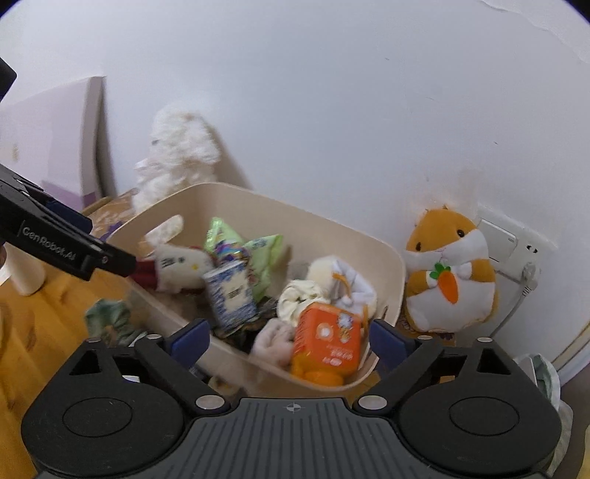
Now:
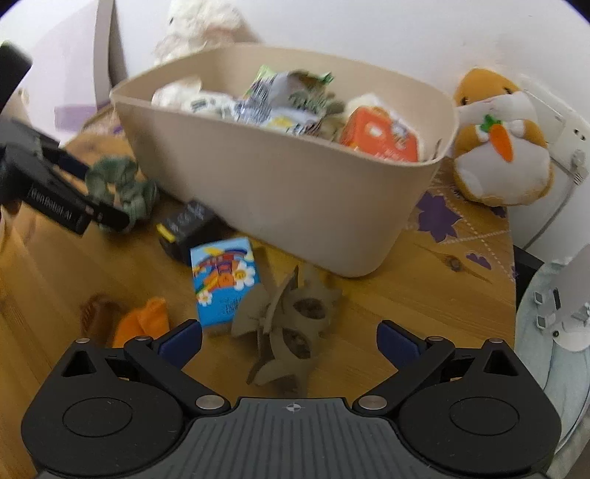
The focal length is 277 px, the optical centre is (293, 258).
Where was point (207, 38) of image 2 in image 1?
[188, 168]
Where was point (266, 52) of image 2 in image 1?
[241, 197]
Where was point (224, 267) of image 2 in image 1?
hidden
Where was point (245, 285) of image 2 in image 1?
hidden
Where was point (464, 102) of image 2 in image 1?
[417, 248]
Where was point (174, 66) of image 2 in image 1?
[158, 209]
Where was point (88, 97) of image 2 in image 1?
[73, 184]
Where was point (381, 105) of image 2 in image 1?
[339, 267]
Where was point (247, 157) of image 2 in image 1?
[228, 361]
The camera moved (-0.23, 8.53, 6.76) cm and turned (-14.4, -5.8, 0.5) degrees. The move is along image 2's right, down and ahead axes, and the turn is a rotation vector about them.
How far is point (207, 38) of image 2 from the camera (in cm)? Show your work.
In image 1: (188, 168)
Lens distortion: too large to triangulate
Depth by eye ≈ 28.7 cm
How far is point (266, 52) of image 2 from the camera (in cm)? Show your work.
In image 1: (241, 197)
Lens distortion: too large to triangulate
Depth by eye ≈ 27.5 cm
